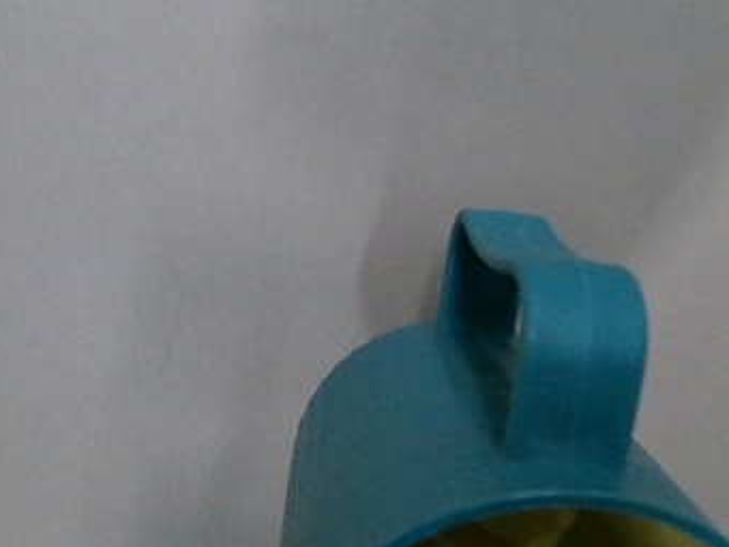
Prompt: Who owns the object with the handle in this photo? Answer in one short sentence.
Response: I can't tell who owns it from the photo.

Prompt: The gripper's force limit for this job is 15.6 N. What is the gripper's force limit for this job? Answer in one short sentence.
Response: The gripper's force limit is 15.6 N.

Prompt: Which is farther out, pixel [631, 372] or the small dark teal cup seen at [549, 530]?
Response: The small dark teal cup seen at [549, 530]

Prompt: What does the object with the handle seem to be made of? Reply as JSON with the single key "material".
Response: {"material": "plastic"}

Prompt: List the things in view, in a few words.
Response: A teal cup on a pale surface

